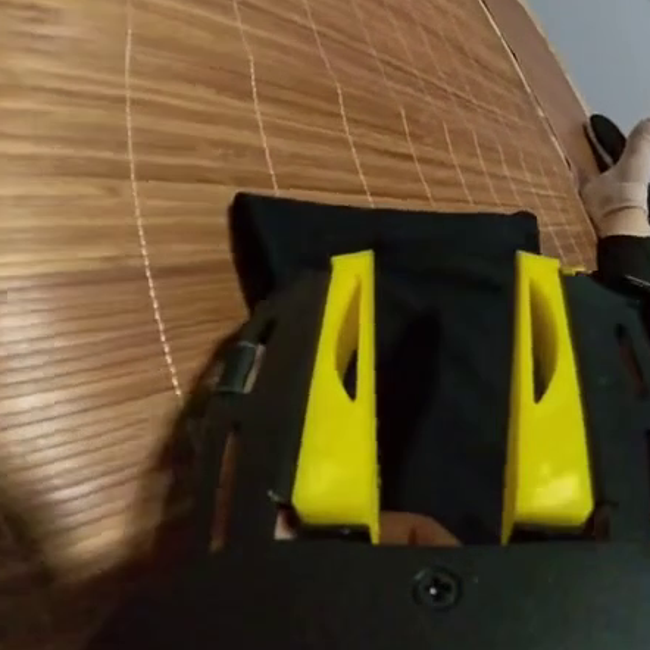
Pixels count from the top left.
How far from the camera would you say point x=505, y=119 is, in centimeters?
I'd say 49.1 cm.
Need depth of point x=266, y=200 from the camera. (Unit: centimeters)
Roughly 19.3 cm from the viewpoint.
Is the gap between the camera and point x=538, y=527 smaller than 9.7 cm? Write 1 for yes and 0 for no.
1
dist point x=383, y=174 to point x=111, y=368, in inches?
Somewhere around 8.6 in.
